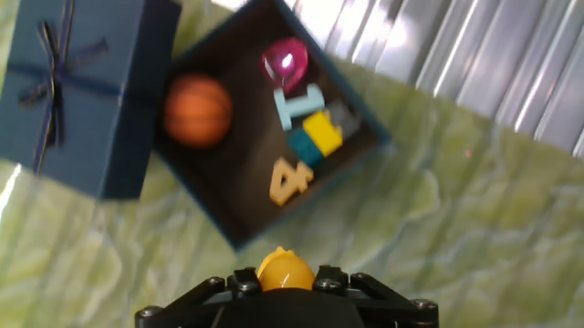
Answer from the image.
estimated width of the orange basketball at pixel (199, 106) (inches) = 2
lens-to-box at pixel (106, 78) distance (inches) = 11
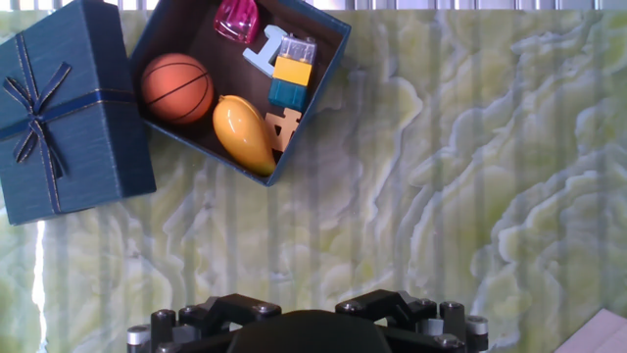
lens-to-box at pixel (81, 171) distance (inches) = 13
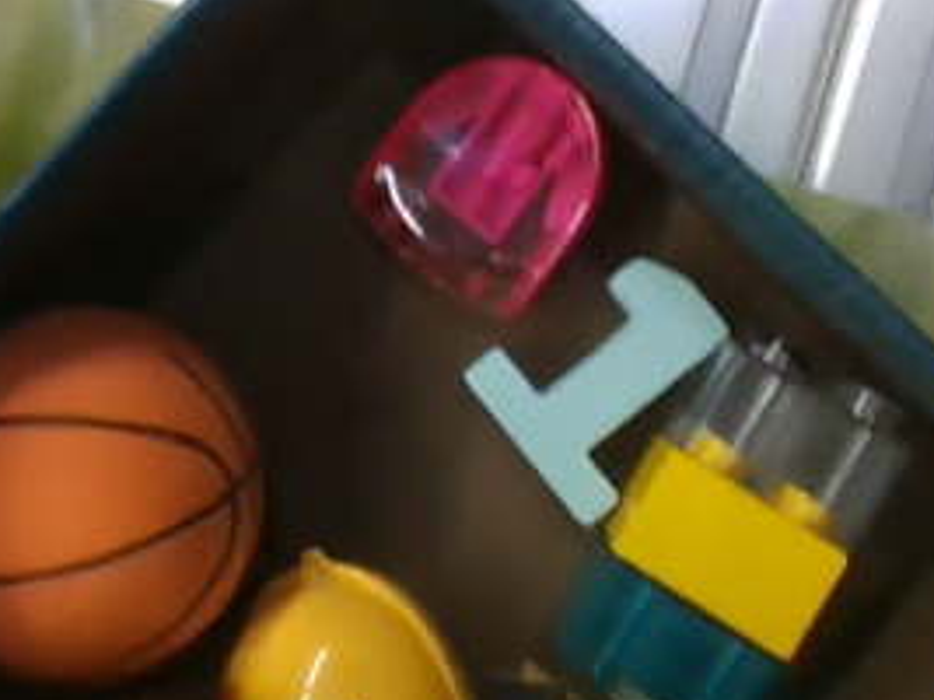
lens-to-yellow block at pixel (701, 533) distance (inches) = 10
